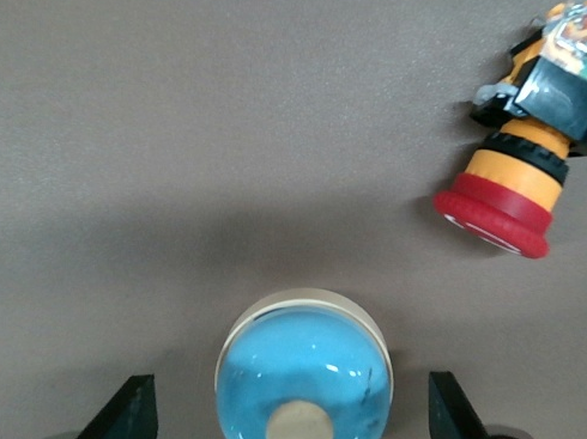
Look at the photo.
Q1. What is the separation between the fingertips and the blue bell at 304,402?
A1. Approx. 3.2 centimeters

